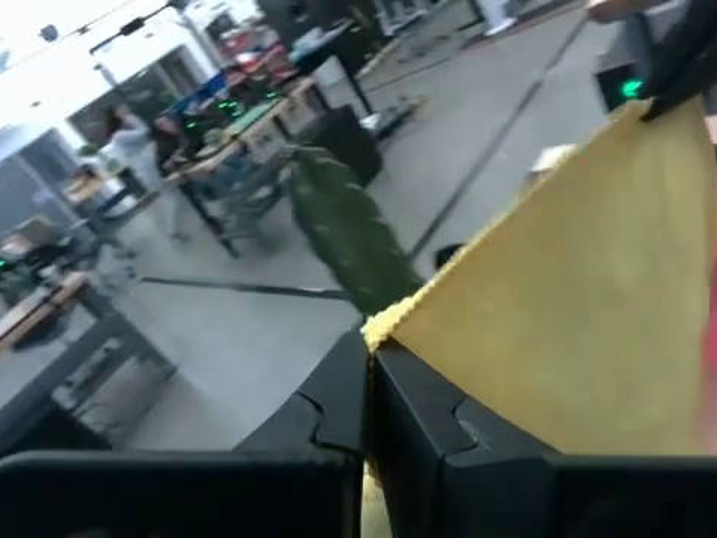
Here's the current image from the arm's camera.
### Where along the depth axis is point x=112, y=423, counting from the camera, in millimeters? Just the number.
2602

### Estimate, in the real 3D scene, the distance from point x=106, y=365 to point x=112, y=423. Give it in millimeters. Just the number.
325

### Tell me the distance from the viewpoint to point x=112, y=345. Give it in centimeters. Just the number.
266.0

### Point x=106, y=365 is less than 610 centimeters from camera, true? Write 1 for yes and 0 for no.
1

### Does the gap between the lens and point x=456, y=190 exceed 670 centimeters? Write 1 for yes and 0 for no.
0

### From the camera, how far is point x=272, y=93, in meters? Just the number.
3.726

